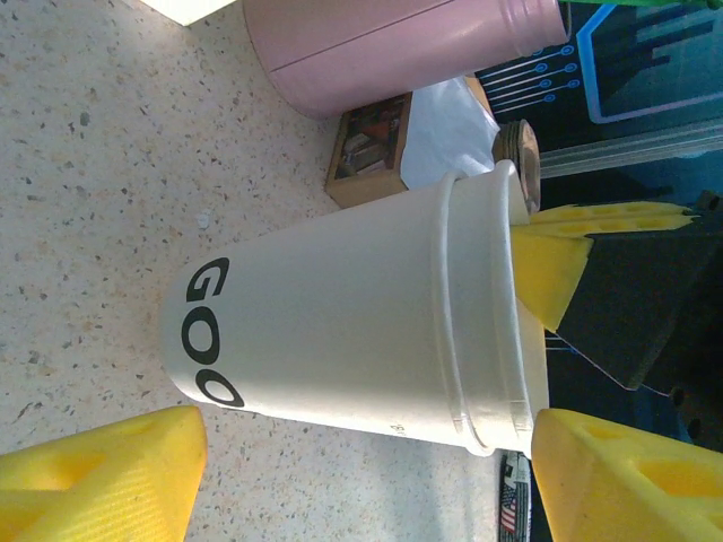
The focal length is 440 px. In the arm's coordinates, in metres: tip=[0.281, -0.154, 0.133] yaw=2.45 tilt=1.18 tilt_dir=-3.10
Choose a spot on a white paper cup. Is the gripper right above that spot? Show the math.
White paper cup: at (373, 316)
Spot straight below the gripper: (64, 399)
Error right in the image ≈ 0.014 m
Error up in the image ≈ 0.026 m
Image right, in the arm's axes = (cos(yaw), sin(yaw)) = (cos(2.45), sin(2.45)) = (-0.770, 0.638)
Image up, in the arm's axes = (-sin(yaw), cos(yaw)) = (-0.638, -0.770)
Move = error right × image right + error up × image up = 0.014 × (-0.770, 0.638) + 0.026 × (-0.638, -0.770) = (-0.027, -0.011) m
Goal = tip + move = (0.281, -0.154) + (-0.027, -0.011) = (0.254, -0.165) m
Distance to move = √((-0.027)² + (-0.011)²) = 0.029 m
Lined up (within 0.02 m)? 0.029 ≥ 0.02, so no
